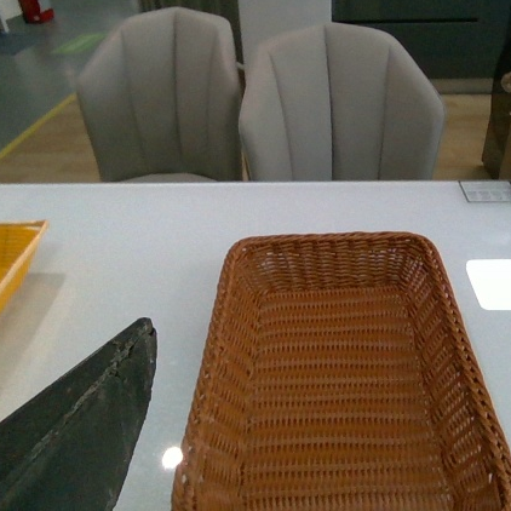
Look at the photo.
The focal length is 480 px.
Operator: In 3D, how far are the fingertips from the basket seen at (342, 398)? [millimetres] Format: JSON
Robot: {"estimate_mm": 386}
